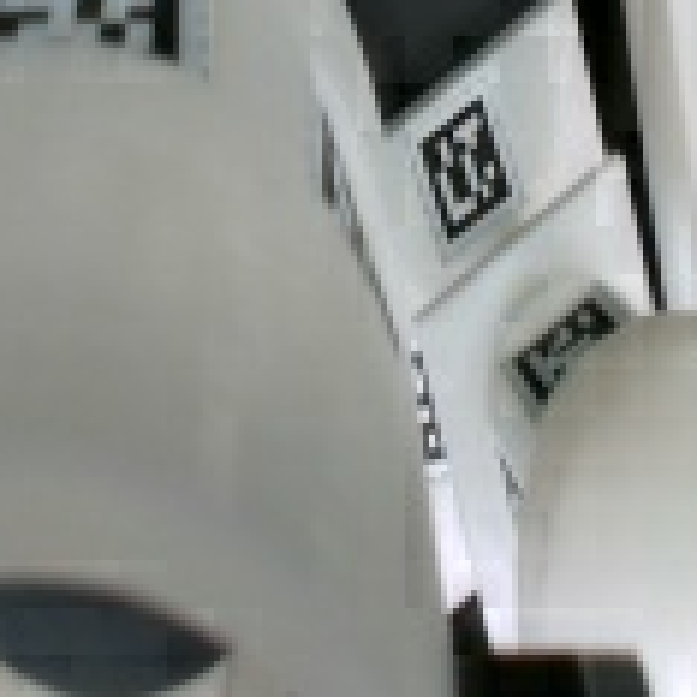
The surface at <134, 682> is at a depth of 29.0 cm.
The vector from the surface at <354, 2> to the surface at <485, 342> has a length of 7.5 cm.
The surface at <485, 342> has a depth from the camera of 23.4 cm.
The surface at <419, 271> appears at a camera distance of 26.8 cm.
The depth of the surface at <497, 44> is 27.3 cm.
Out of the surface at <682, 586> and the surface at <688, 98>, the one further from the camera is the surface at <688, 98>.
The image puts the surface at <354, 2> at a depth of 27.1 cm.
